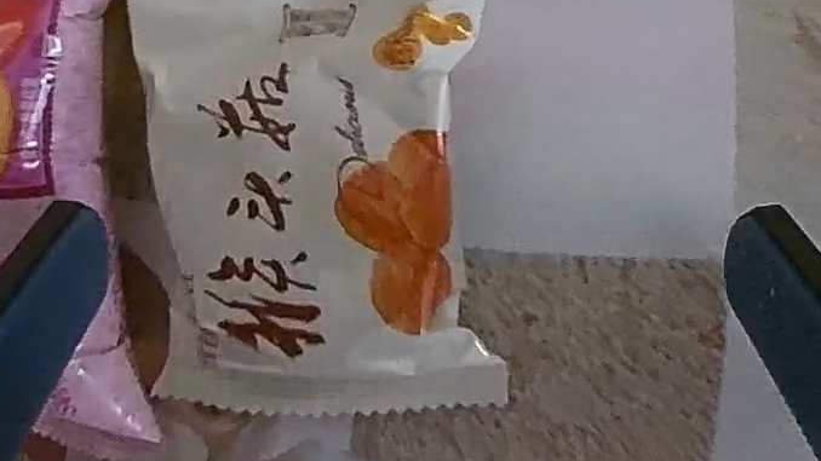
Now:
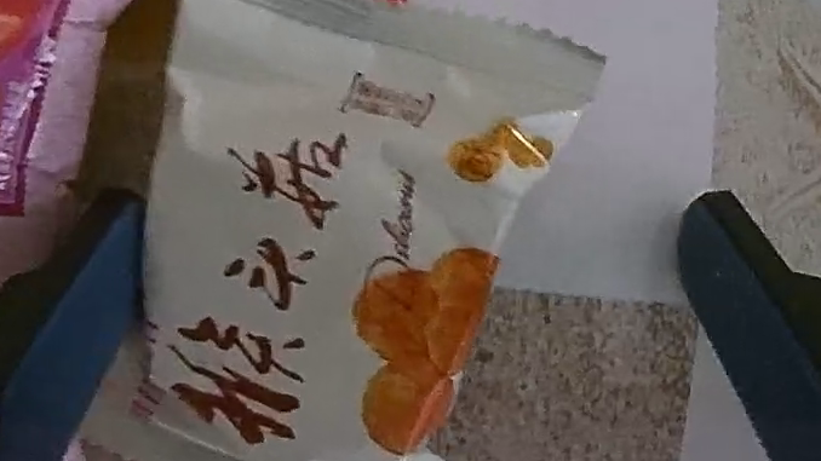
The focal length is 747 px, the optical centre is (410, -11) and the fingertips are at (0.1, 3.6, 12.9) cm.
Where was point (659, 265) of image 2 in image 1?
[690, 227]
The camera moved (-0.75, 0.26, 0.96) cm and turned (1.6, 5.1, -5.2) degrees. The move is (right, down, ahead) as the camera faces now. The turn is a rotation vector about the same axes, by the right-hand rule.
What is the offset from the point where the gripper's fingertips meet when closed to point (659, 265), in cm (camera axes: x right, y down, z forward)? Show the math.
In image 1: (690, 227)
Lens distortion: significant, but it mostly cancels in the depth
With the camera's turn undone = (690, 227) rotated by (-1.6, -5.1, 5.2) degrees = (596, 264)
Parallax in x = 596 − 659 = -63 px
Pixels from centre = 596 − 410 = 186 px
Depth = (focal length × move right − pixels from centre × move ahead) ÷ parallax = (747 × (-0.75) − 186 × 0.96) ÷ (-63) = (-560.25 − 178.56) ÷ (-63) = -738.81 ÷ (-63) = 11.7 cm
Right of the camera ≈ 4.3 cm
Down from the camera ≈ 4.7 cm
Offset = (right, down, depth) − fingertips = (4.3, 4.7, 11.7) − (0.1, 3.6, 12.9) = (4.2, 1.1, -1.2) cm
Between the fingers? maybe
